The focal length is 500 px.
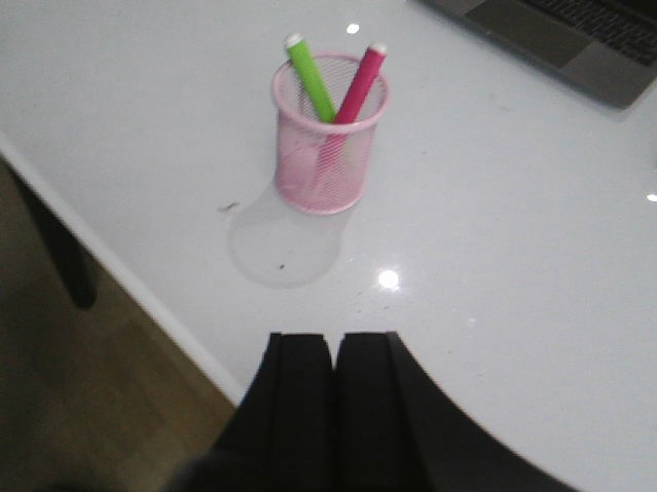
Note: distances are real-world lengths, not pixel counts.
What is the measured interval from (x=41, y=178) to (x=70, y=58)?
16.7 centimetres

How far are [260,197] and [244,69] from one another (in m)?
0.18

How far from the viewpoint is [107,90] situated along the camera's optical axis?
504 millimetres

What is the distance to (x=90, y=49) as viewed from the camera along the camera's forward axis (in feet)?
1.76

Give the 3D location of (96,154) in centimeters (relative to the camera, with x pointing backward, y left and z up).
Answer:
(-45.5, 20.9, 8.2)

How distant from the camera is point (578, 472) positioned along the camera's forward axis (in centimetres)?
33.4

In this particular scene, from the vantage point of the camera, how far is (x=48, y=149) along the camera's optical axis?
1.490 ft

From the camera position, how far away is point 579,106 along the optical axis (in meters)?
0.55

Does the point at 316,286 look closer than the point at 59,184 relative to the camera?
Yes

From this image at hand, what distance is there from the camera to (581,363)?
378 millimetres

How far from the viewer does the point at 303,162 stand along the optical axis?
387 mm

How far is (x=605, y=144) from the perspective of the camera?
521 mm

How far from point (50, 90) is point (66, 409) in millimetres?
772

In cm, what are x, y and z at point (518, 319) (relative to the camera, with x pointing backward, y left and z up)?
(-39.4, -14.6, -5.7)

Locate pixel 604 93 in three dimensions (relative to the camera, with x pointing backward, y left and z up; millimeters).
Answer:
(-555, -301, 166)

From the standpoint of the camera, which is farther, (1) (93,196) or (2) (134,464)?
(2) (134,464)

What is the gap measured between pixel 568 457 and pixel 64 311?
1116 millimetres

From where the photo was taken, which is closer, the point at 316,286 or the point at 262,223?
the point at 316,286

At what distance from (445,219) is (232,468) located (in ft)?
1.29

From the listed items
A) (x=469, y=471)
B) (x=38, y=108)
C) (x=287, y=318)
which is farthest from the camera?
(x=38, y=108)

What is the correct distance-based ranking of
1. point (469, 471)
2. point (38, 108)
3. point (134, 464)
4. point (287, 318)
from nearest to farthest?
point (469, 471)
point (287, 318)
point (38, 108)
point (134, 464)

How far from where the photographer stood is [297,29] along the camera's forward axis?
0.59 m

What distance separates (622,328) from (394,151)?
0.797 feet
